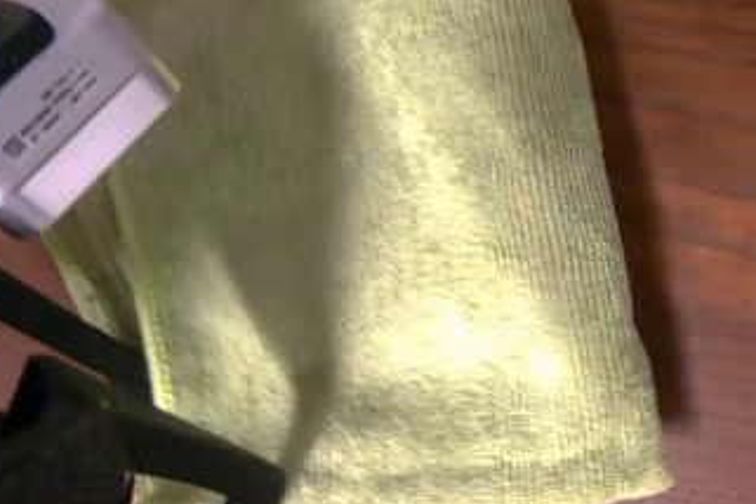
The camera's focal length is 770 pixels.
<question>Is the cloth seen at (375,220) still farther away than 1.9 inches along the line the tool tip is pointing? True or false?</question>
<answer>true</answer>
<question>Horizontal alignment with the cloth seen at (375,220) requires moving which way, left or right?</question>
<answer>left</answer>
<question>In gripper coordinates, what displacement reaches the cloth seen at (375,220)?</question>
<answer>left by 1.2 inches, down by 0.8 inches and forward by 4.4 inches</answer>
